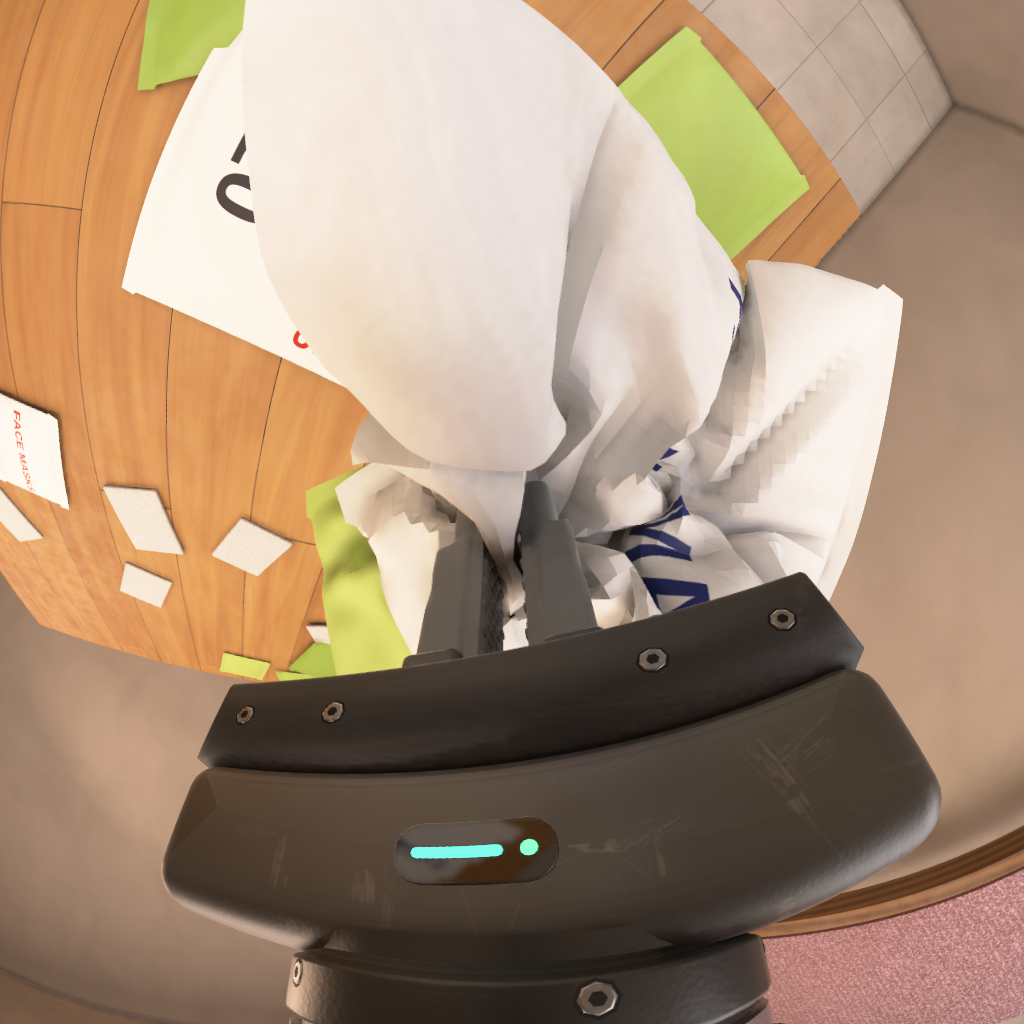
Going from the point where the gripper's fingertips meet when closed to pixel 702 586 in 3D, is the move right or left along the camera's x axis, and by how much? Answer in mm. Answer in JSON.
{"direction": "right", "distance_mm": 62}

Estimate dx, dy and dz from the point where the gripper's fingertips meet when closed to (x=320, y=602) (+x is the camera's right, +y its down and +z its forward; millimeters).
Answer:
(-385, 182, 658)

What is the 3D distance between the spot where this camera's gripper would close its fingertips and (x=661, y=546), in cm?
5.4

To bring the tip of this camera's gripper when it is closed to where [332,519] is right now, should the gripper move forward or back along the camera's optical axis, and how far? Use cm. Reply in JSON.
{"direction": "forward", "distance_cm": 6.0}

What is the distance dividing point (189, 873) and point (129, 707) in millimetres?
2675

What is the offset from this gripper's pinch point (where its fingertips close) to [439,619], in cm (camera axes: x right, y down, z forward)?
(-1.5, 2.4, -5.7)

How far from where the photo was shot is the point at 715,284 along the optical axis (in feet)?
0.381

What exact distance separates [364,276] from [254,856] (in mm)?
92

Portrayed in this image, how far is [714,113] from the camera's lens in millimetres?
246

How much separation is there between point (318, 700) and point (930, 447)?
1.265 m

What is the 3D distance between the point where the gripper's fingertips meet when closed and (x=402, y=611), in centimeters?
6.2

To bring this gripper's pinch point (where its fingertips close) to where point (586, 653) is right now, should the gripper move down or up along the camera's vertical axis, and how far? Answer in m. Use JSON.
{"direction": "down", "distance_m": 0.020}

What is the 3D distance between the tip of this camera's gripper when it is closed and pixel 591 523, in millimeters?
29

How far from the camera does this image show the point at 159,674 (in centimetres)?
173.8

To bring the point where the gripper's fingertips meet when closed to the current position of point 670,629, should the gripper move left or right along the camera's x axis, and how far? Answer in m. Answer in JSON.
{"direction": "right", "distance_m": 0.025}

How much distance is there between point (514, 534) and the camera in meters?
0.113

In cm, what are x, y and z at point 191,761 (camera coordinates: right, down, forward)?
(-167.1, 130.1, 157.8)

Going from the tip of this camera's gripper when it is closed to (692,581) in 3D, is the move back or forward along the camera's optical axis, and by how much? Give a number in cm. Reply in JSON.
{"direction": "back", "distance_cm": 2.2}

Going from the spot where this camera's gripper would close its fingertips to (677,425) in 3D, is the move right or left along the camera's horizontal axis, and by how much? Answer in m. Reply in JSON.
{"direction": "right", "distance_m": 0.052}

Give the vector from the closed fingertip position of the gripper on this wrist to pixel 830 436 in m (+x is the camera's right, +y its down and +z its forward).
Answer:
(0.150, -0.036, 0.012)
